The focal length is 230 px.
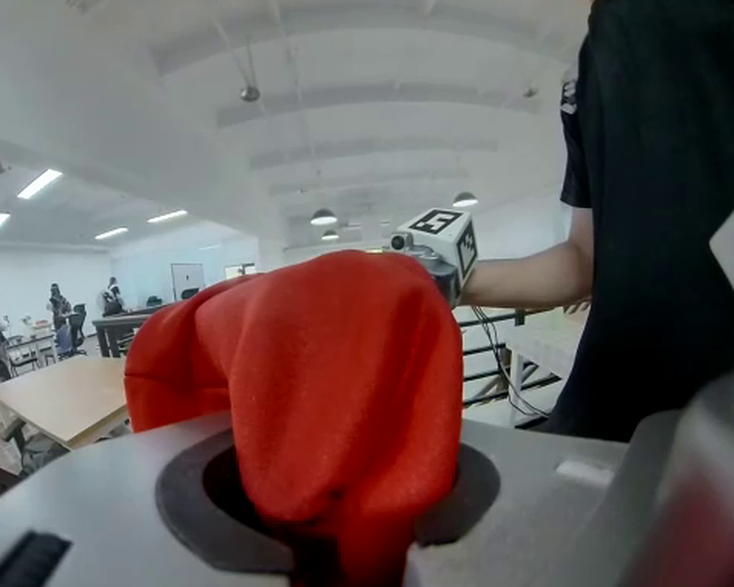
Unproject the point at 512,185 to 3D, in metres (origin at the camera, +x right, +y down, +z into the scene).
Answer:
(3.934, -2.771, 5.489)

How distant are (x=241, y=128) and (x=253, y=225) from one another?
7.392 feet

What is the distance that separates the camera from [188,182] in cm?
236.9

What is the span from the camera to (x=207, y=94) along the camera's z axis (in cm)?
202.7

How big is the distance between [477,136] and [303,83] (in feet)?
11.982

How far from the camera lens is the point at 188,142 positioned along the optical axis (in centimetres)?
222.2

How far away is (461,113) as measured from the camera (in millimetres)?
3506

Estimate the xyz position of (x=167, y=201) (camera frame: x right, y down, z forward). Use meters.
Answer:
(-2.287, -1.078, 1.995)

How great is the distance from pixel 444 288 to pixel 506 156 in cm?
658.8

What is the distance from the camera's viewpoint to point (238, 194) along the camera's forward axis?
12.865 ft

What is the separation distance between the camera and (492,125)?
384.0 cm

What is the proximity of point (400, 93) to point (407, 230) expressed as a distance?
407.7 cm

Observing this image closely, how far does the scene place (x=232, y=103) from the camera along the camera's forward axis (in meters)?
2.373

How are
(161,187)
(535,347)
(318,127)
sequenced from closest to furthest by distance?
(535,347) → (161,187) → (318,127)

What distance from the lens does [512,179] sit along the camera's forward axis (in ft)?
17.780

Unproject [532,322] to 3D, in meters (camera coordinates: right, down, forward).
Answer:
(1.031, 0.187, 1.336)

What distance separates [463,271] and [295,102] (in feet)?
12.865

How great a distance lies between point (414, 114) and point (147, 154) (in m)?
4.071

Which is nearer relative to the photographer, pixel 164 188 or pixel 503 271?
pixel 503 271

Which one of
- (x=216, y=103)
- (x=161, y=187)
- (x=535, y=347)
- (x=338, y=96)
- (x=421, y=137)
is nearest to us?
(x=535, y=347)

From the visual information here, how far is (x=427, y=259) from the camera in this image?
260mm

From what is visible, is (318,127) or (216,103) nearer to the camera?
(216,103)
